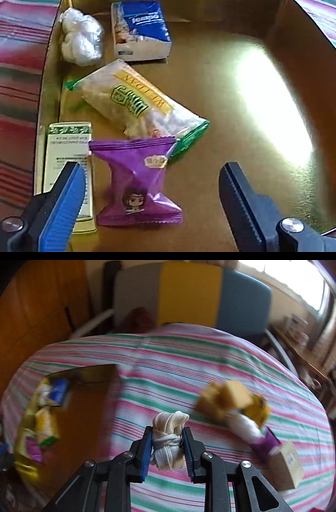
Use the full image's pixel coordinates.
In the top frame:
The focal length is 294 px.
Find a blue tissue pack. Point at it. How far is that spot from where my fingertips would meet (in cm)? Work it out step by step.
Where the fingertips would meet: pixel (151, 165), depth ≈ 13.1 cm
Blue tissue pack: pixel (140, 29), depth ≈ 27.6 cm
Forward = object depth - fingertip depth = 27.6 - 13.1 = 14.5 cm
Right of the fingertips ≈ -1.1 cm
Down from the fingertips ≈ -9.2 cm
Distance = √(forward² + right² + down²) = √(14.5² + (-1.1)² + (-9.2)²) = 17.2 cm
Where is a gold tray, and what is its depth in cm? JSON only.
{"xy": [324, 71], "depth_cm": 27.6}
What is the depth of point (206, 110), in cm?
26.2
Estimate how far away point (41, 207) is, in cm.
8.4
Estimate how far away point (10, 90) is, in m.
0.259
